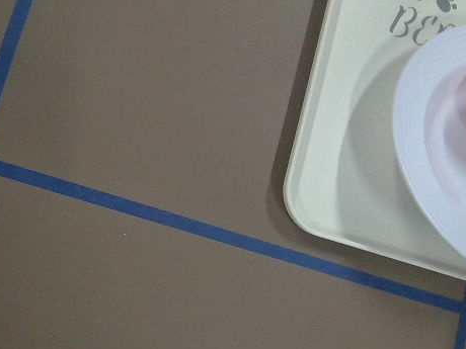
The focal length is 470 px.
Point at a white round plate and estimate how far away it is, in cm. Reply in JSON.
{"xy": [444, 158], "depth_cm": 37.8}
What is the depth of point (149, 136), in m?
0.337
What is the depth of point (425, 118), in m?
0.371
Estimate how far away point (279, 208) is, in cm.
35.3
